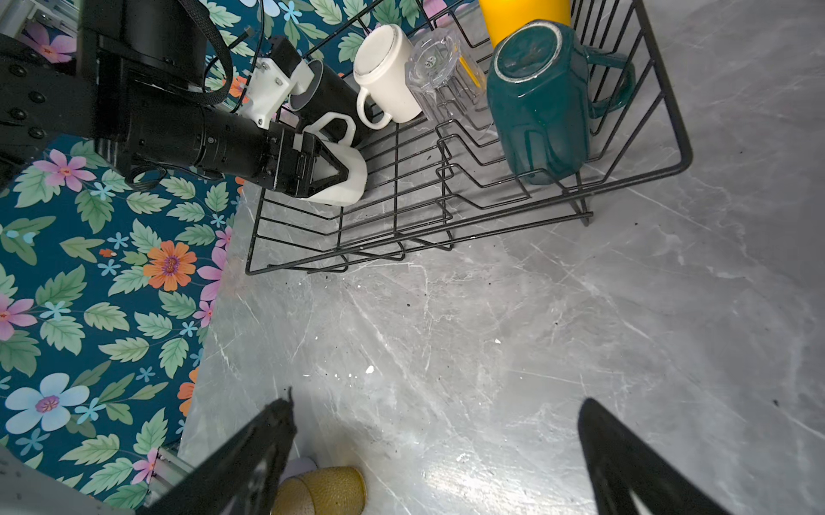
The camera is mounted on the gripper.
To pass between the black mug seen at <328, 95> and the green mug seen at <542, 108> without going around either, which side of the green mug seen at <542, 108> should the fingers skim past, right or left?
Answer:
left
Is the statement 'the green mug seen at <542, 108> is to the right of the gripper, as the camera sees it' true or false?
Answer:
true
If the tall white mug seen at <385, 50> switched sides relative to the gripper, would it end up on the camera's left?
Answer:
no
